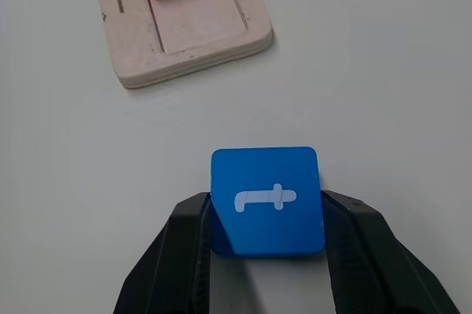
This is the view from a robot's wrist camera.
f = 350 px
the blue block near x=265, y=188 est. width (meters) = 0.03
